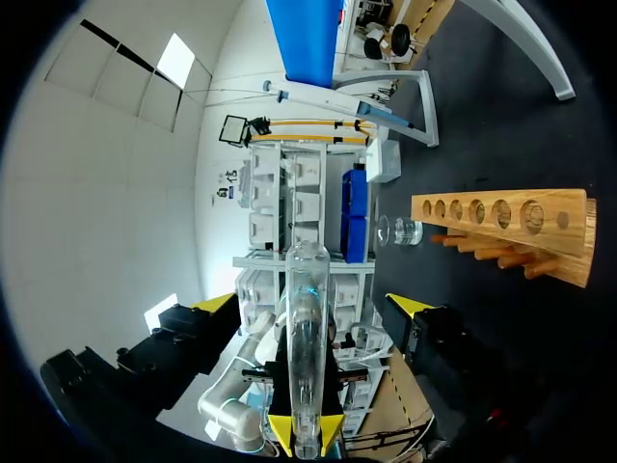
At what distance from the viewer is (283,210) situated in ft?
7.422

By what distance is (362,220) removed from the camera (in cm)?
176.7

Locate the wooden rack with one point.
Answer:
(511, 217)

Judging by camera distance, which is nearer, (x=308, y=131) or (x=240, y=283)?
(x=240, y=283)

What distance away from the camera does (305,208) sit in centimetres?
175.7

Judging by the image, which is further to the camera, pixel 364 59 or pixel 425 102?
pixel 364 59

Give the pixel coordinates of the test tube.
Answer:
(307,338)

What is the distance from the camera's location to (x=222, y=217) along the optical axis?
7.931 ft

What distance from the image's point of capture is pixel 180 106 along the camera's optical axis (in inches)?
69.67

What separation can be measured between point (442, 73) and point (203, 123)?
295.5cm

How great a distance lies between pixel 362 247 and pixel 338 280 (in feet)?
1.454

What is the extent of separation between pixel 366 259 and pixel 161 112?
264.6cm

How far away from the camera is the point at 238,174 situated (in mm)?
2351

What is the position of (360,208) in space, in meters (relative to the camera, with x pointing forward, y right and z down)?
(1.745, 0.414, -0.143)

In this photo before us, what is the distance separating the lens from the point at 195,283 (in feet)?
8.000

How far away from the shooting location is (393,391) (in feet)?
5.362

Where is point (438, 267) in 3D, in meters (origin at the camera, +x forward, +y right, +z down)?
(0.308, 0.224, 0.076)

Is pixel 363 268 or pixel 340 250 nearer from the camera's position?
pixel 363 268

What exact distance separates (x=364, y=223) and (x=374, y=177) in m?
1.273
